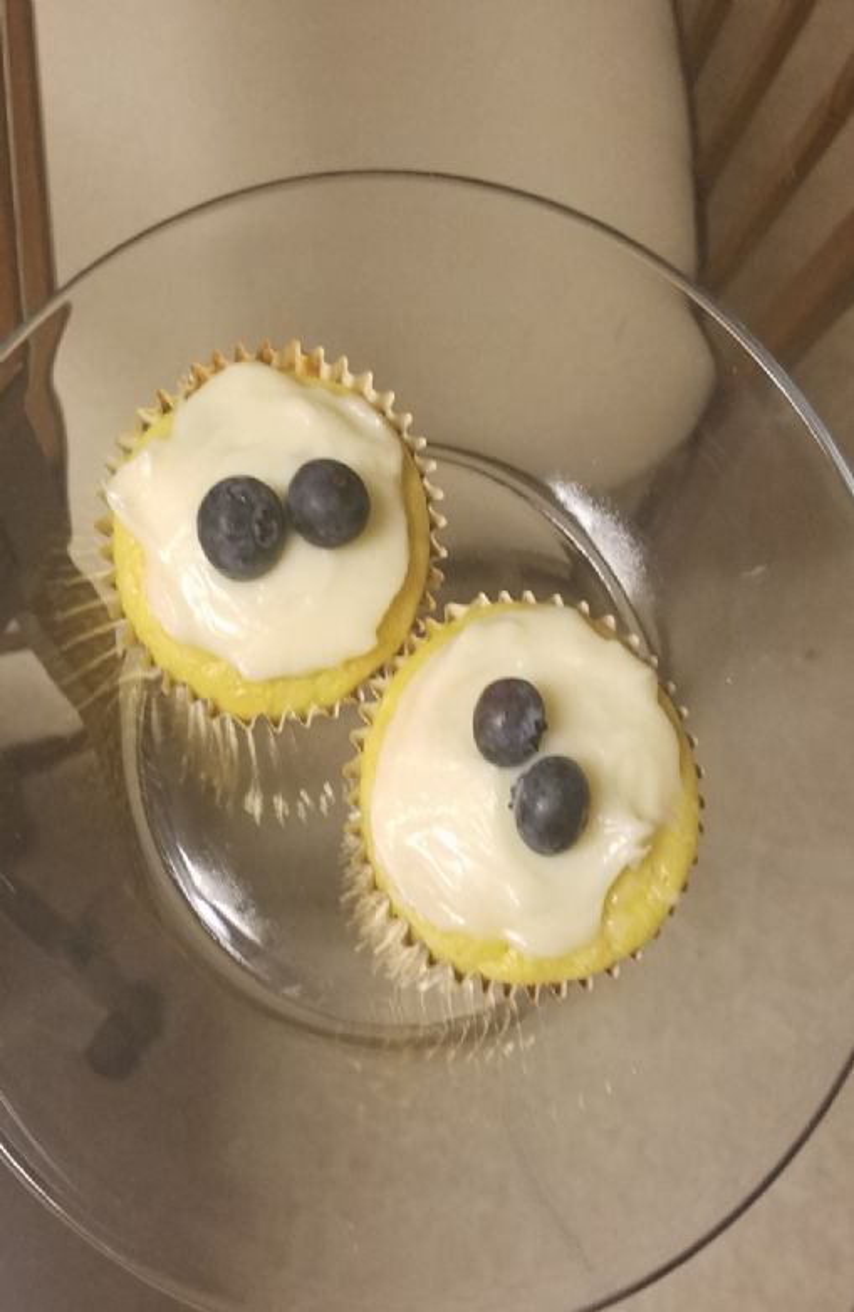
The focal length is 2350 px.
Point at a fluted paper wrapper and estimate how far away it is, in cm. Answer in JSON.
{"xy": [294, 368], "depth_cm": 41.4}
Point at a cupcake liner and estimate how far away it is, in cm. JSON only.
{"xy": [380, 905], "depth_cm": 42.1}
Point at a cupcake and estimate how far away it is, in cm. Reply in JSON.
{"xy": [519, 801], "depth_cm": 37.8}
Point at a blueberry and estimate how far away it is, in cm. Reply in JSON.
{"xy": [242, 527], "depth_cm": 38.0}
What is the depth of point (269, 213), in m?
0.414
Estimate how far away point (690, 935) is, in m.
0.414
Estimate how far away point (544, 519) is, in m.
0.442
